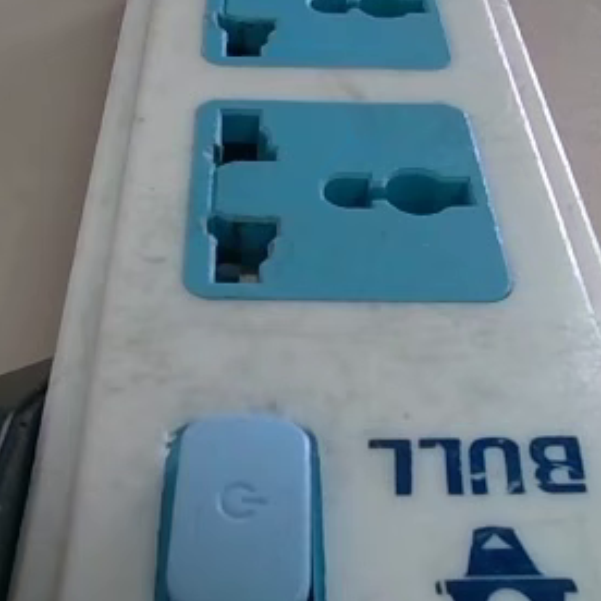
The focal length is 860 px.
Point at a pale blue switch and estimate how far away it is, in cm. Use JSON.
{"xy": [238, 569], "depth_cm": 6.5}
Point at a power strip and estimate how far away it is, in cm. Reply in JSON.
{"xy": [364, 562], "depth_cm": 6.9}
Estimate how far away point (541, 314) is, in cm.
8.5
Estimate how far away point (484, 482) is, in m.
0.073
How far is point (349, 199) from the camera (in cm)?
10.2
